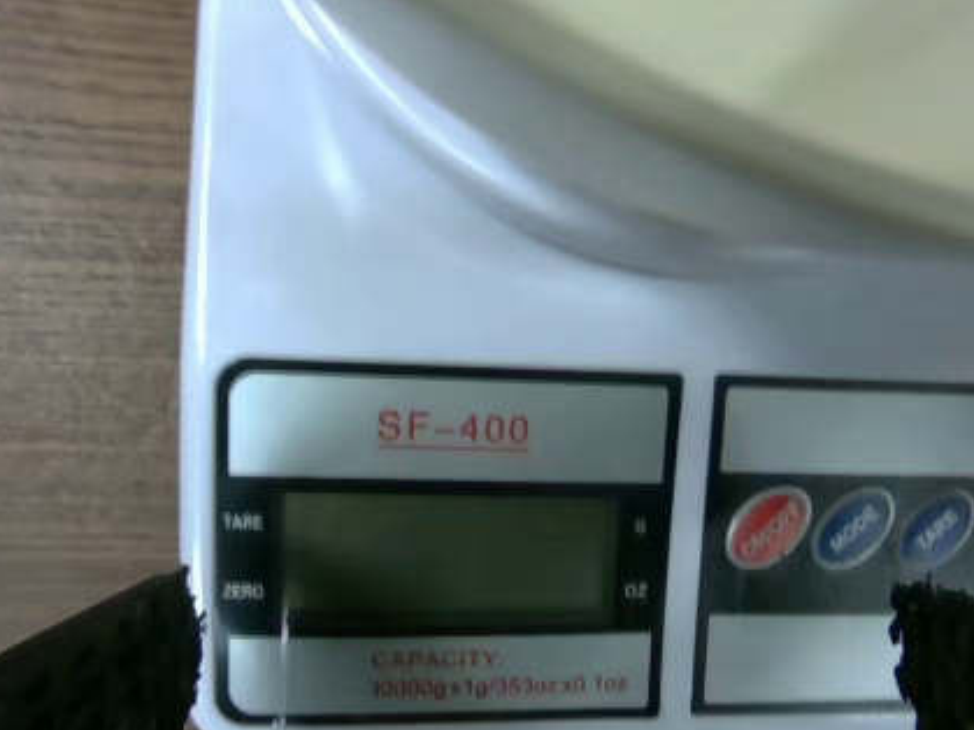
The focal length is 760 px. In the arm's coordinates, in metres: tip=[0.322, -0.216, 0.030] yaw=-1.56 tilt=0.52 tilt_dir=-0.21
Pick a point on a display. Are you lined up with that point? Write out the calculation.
Display: at (447, 554)
Where the gripper would land: (543, 585)
Offset right in the picture ~ -0.015 m
Offset up in the picture ~ 0.005 m
Picture right, in the arm's axes = (cos(yaw), sin(yaw)) = (cos(-1.56), sin(-1.56)) = (0.011, -1.000)
Picture up, in the arm's axes = (-sin(yaw), cos(yaw)) = (1.000, 0.011)
Move = offset right * picture right + offset up * picture up = -0.015 * (0.011, -1.000) + 0.005 * (1.000, 0.011) = (0.005, 0.015) m
Target = tip + move = (0.322, -0.216) + (0.005, 0.015) = (0.327, -0.201) m
Distance to move = sqrt(0.005**2 + 0.015**2) = 0.016 m
Lined up (within 0.02 m)? 0.016 < 0.02, so yes
